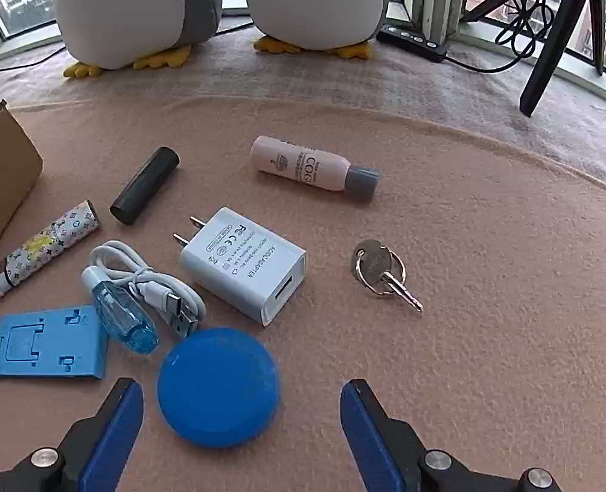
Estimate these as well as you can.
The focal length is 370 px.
farthest of pixel <315, 130> and pixel <62, 277>	Pixel <315, 130>
farthest of pixel <154, 99> and pixel <225, 445>	Pixel <154, 99>
farthest of pixel <469, 235> and pixel <312, 469>	Pixel <469, 235>
pixel <495, 433> z-depth	13.4 centimetres
spatial distance pixel <225, 445> to pixel <312, 469>	3.7 centimetres
